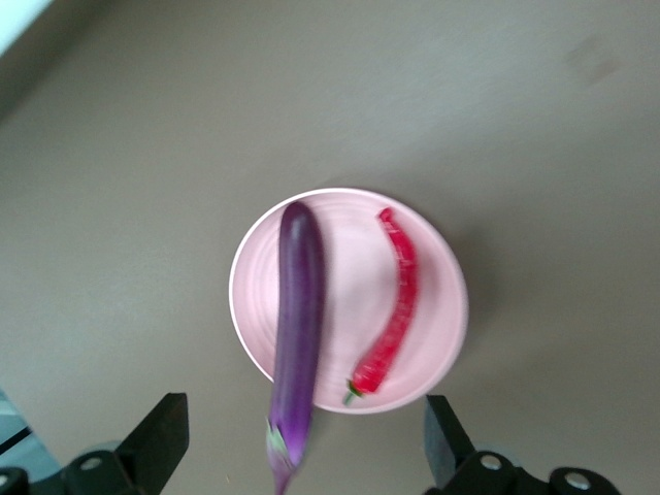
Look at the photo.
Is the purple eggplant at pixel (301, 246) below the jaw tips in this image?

no

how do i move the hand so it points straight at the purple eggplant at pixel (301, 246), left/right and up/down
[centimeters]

1.5 centimetres to the left / 5.3 centimetres up

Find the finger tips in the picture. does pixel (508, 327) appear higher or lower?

higher

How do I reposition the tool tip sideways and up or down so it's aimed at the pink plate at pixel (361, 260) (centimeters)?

3.4 centimetres to the right / 4.0 centimetres up

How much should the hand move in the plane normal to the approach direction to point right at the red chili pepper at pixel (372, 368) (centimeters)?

4.4 centimetres to the right / 5.2 centimetres down

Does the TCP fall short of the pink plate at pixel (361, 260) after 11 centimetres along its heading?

yes

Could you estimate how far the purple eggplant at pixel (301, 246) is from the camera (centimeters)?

approx. 31.4 centimetres

